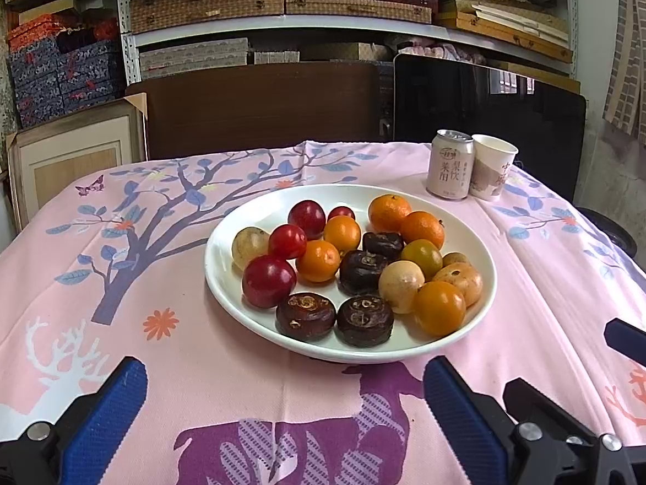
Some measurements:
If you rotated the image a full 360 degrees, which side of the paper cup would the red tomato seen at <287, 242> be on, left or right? Left.
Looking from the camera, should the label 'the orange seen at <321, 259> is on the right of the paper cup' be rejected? Yes.
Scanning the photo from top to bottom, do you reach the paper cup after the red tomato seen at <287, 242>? No.
